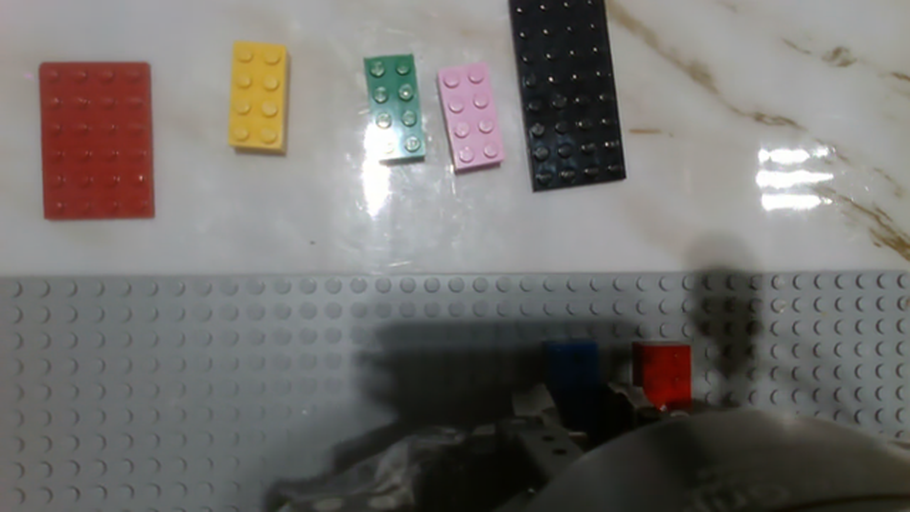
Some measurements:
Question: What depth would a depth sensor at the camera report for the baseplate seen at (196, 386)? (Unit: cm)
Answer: 20.3

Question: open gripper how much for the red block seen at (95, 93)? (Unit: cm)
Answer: 3.2

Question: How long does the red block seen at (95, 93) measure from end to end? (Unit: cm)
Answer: 4.7

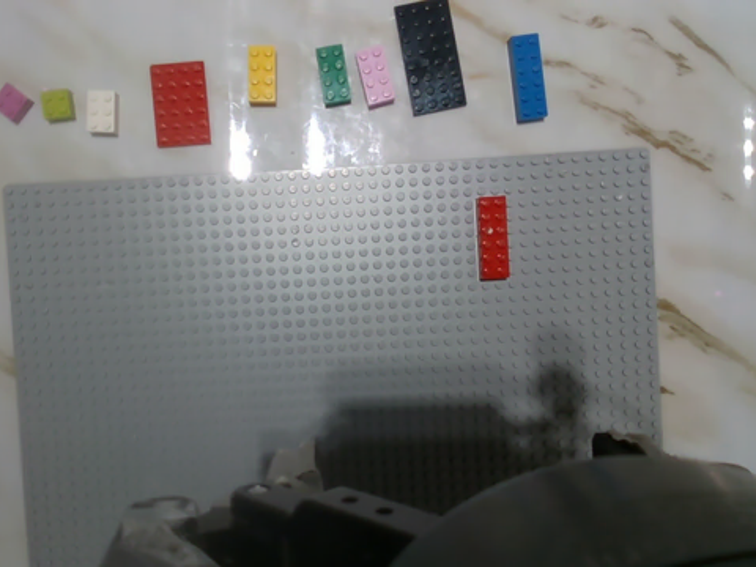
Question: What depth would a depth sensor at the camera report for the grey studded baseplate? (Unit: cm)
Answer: 42.6

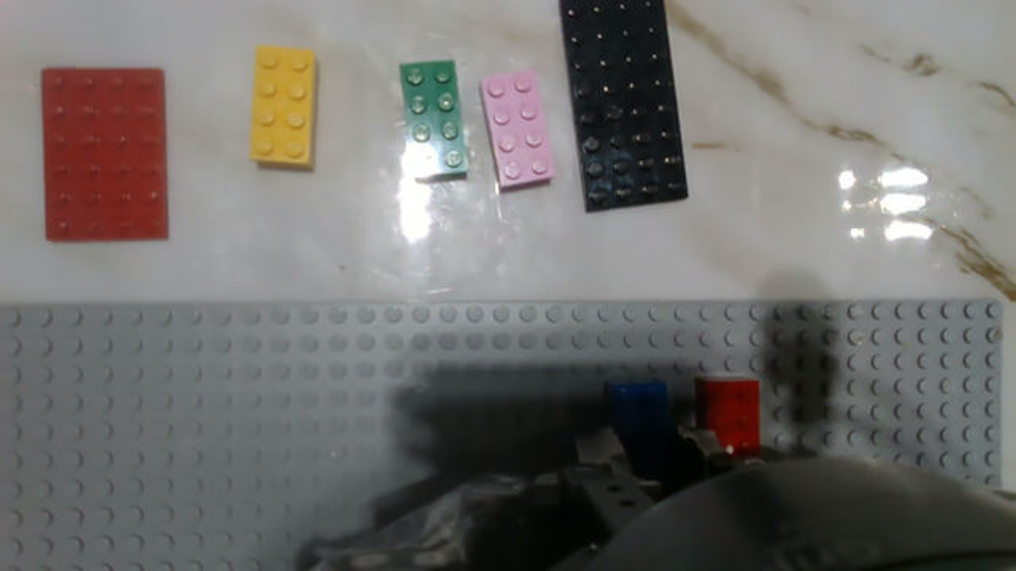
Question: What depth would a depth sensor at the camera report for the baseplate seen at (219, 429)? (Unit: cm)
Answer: 20.6

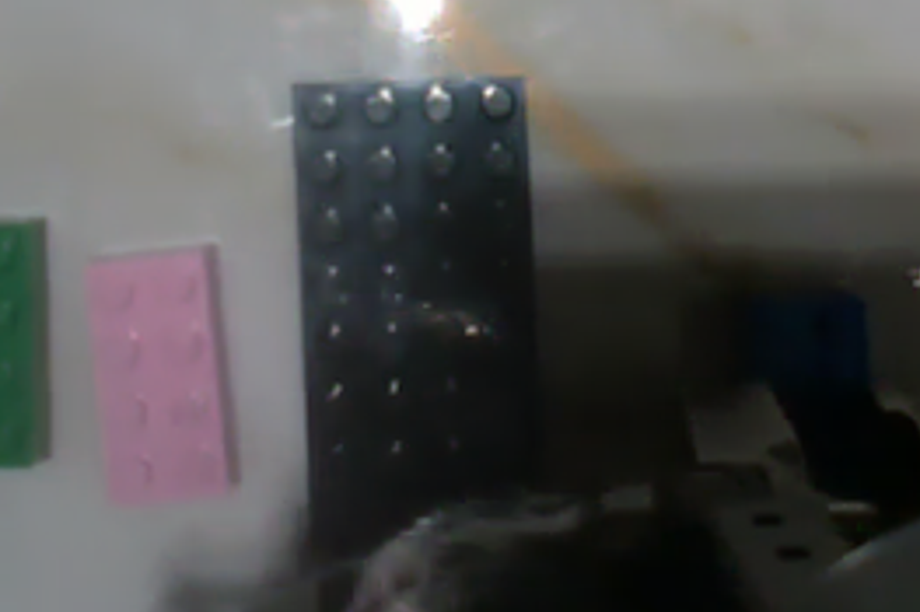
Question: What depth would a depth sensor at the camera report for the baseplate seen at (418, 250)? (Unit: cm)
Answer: 21.7

